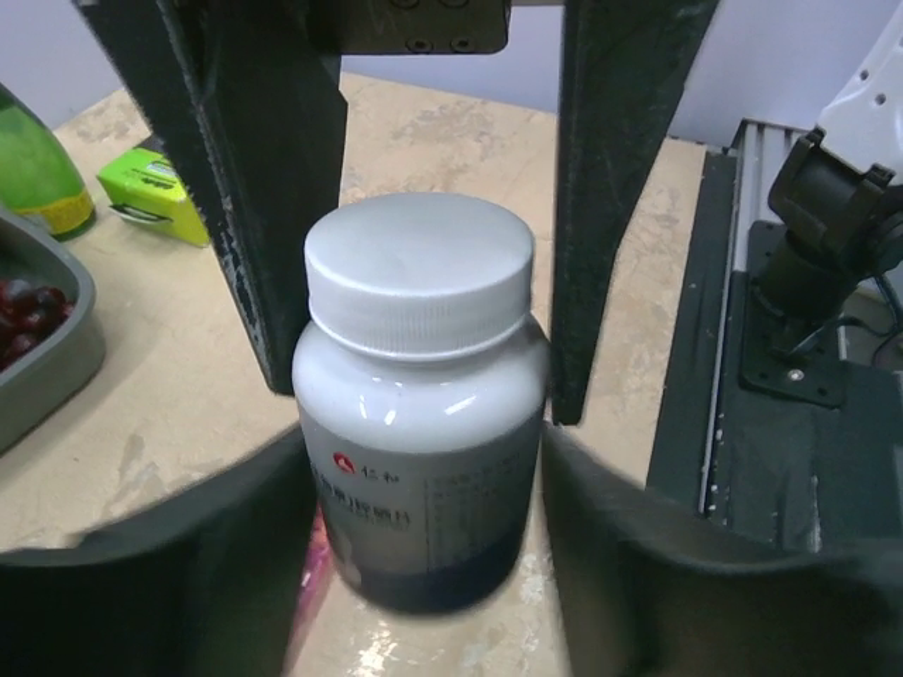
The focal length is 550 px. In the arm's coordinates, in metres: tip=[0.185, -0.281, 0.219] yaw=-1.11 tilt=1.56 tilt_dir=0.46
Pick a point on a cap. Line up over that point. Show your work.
Cap: at (418, 275)
Spot straight below the gripper: (430, 433)
Error right in the image ≈ 0.003 m
Error up in the image ≈ -0.017 m (as if seen from straight overhead; perspective puts the point's pixel above the landing spot)
Image right, in the arm's axes = (cos(yaw), sin(yaw)) = (cos(-1.11), sin(-1.11)) = (0.445, -0.896)
Image up, in the arm's axes = (-sin(yaw), cos(yaw)) = (0.896, 0.445)
Move = error right × image right + error up × image up = 0.003 × (0.445, -0.896) + (-0.017) × (0.896, 0.445) = (-0.014, -0.010) m
Target = tip + move = (0.185, -0.281) + (-0.014, -0.010) = (0.171, -0.291) m
Length of the move = √((-0.014)² + (-0.010)²) = 0.017 m
Lined up before moving (within 0.02 m)? 0.017 < 0.02, so yes
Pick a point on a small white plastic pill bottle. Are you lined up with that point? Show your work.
Small white plastic pill bottle: at (421, 366)
Spot straight below the gripper: (430, 433)
Error right in the image ≈ 0.003 m
Error up in the image ≈ -0.025 m (as if seen from straight overhead; perspective puts the point's pixel above the landing spot)
Image right, in the arm's axes = (cos(yaw), sin(yaw)) = (cos(-1.11), sin(-1.11)) = (0.445, -0.896)
Image up, in the arm's axes = (-sin(yaw), cos(yaw)) = (0.896, 0.445)
Move = error right × image right + error up × image up = 0.003 × (0.445, -0.896) + (-0.025) × (0.896, 0.445) = (-0.021, -0.014) m
Target = tip + move = (0.185, -0.281) + (-0.021, -0.014) = (0.164, -0.295) m
Length of the move = √((-0.021)² + (-0.014)²) = 0.025 m
Lined up (within 0.02 m)? 0.025 ≥ 0.02, so no
